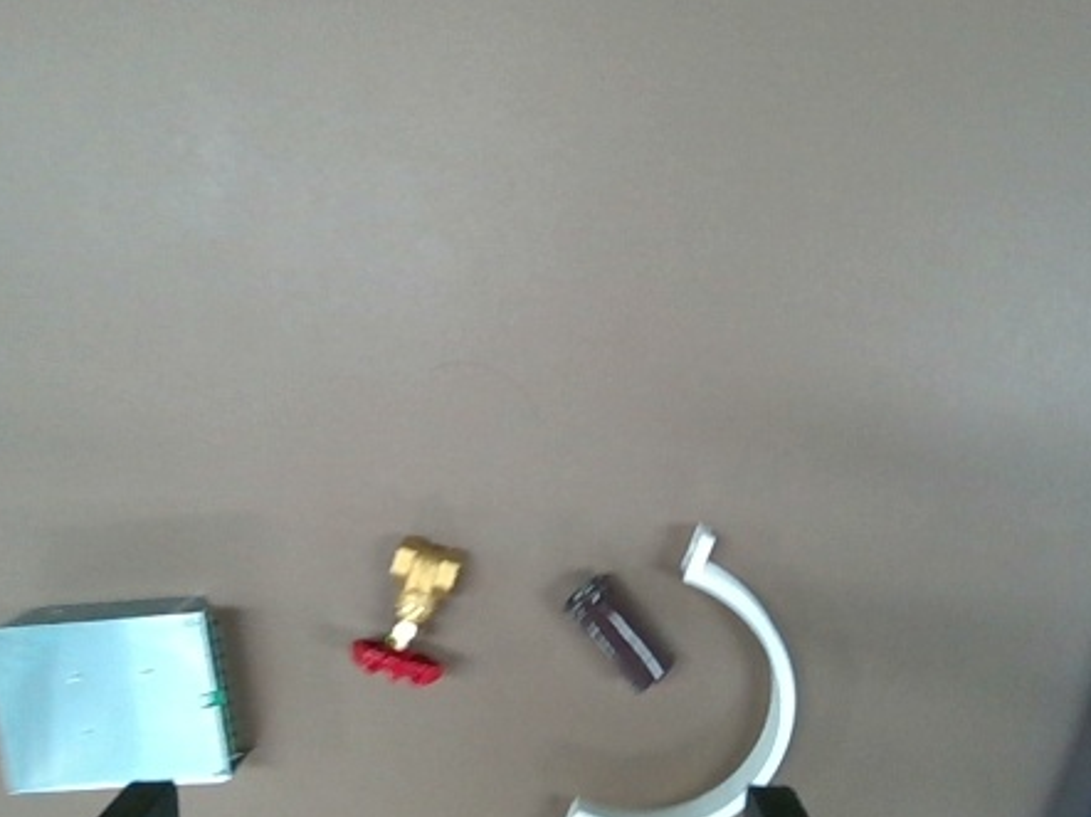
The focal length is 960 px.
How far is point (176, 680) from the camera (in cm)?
52.0
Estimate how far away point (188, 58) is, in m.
0.50
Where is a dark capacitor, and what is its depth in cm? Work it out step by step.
Location: (598, 603)
Edge pixels: (582, 585), (663, 678)
Span in the image = sqrt((663 - 582)^2 + (678 - 585)^2) = 123 px
Actual span: about 6.6 cm
Depth = focal length * actual span / span in the image = 960 * 6.6 / 123 = 51.5 cm
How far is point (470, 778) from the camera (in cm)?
55.9
